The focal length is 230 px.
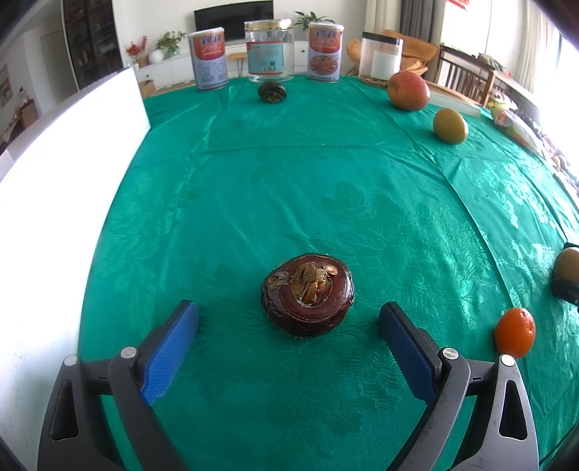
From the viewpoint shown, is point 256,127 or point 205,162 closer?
point 205,162

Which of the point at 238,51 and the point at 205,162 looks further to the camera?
the point at 238,51

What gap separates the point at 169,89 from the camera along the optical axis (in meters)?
1.855

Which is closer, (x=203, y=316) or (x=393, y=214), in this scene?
(x=203, y=316)

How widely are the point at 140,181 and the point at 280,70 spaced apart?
0.313 metres

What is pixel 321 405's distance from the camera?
0.085 m

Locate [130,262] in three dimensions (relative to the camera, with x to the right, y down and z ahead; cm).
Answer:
(-10.6, 1.7, 12.9)

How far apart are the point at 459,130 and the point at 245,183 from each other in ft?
0.862

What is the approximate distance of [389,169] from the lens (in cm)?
18.9

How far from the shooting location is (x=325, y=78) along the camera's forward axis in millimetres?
354

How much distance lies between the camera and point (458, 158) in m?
0.216

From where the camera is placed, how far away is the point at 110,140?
162 mm

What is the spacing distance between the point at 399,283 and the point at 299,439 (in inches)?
3.89

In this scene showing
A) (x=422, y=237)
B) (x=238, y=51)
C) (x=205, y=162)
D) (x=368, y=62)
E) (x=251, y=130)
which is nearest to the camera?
(x=422, y=237)

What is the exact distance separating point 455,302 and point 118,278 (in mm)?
214

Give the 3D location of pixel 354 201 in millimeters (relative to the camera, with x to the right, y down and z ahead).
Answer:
(47, -25, 162)

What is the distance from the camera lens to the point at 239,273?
12.7 cm

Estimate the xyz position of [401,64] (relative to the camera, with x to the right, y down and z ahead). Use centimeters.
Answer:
(89.4, -135.7, 131.9)

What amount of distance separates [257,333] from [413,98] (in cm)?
34.8

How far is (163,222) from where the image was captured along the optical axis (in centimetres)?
15.0

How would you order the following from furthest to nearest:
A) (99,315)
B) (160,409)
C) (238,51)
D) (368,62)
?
(238,51) > (368,62) > (99,315) > (160,409)

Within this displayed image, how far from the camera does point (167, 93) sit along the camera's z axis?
0.362 m

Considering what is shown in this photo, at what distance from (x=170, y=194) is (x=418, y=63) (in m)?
1.956
